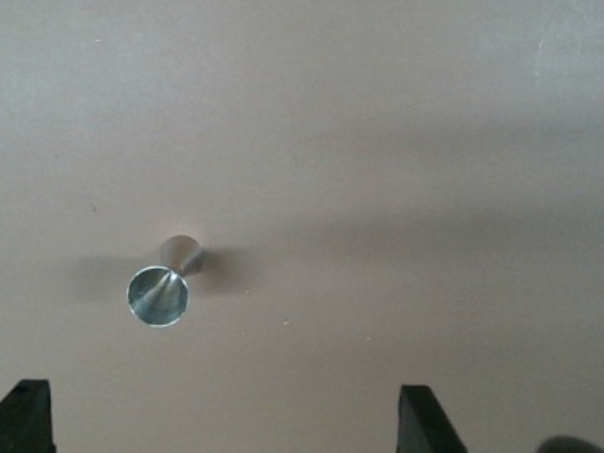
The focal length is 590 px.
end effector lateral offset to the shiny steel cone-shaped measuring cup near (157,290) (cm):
left 7.6
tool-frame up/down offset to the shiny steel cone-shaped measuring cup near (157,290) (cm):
down 4.7
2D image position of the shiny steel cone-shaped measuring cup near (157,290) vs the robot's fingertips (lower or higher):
higher
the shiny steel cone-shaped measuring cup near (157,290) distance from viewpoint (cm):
48.4
